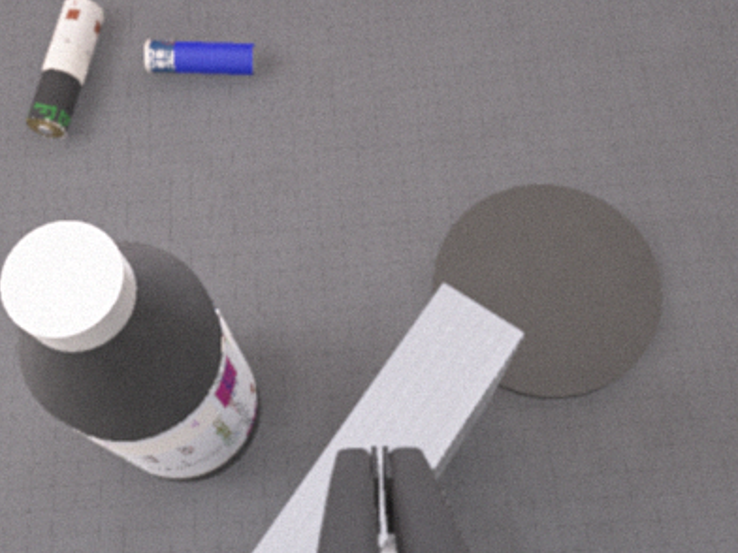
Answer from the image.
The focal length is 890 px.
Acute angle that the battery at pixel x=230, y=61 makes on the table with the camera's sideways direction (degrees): 3
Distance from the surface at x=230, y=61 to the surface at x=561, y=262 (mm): 172
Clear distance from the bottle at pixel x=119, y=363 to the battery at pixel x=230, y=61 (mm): 127
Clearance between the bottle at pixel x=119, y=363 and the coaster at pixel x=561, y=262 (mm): 80
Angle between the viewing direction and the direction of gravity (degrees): 21
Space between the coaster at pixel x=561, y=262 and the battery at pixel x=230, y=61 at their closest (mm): 117
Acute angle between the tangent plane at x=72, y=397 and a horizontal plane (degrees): 62
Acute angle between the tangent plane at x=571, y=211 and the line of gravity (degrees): 90
